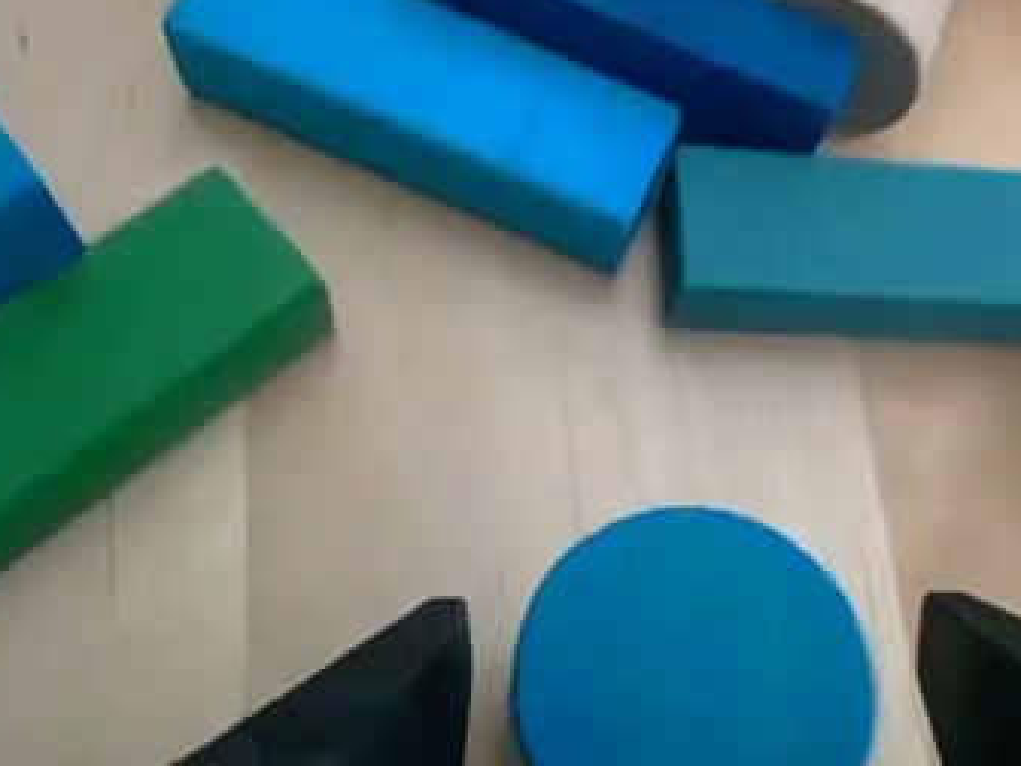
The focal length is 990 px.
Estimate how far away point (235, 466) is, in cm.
13.9
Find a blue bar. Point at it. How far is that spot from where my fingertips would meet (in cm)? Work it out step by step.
Where the fingertips would meet: at (683, 653), depth ≈ 10.9 cm
Blue bar: at (320, 50), depth ≈ 14.2 cm
Forward = object depth - fingertip depth = 14.2 - 10.9 = 3.3 cm
Right of the fingertips ≈ -4.9 cm
Down from the fingertips ≈ -8.1 cm
Distance = sqrt(forward^2 + right^2 + down^2) = sqrt(3.3^2 + (-4.9)^2 + (-8.1)^2) = 10.0 cm
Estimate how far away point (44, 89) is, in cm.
15.2
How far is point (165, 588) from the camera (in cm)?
13.3
